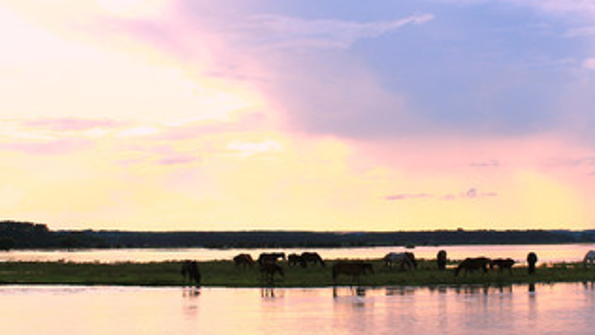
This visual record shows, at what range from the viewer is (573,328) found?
3489cm

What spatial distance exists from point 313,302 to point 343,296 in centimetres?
402

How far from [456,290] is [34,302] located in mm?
24355

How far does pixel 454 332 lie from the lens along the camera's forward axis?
112 ft

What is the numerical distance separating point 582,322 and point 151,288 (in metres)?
35.3

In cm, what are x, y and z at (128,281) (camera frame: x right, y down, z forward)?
(-1205, 823, 7059)

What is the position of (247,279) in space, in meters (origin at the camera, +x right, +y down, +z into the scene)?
(-3.63, 8.23, 71.28)

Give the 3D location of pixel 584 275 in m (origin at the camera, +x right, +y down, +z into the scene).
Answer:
(21.20, 7.97, 70.02)

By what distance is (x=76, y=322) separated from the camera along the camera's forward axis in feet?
132

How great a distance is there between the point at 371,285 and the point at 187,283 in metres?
13.3

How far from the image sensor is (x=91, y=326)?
1511 inches

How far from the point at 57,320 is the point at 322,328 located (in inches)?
473

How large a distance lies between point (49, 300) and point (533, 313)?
1070 inches

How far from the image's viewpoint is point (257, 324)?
38.4 m

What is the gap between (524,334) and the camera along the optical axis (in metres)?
33.1

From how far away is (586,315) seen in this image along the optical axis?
133 ft

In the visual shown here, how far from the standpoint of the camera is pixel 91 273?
8050 cm

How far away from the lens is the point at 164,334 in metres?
35.3
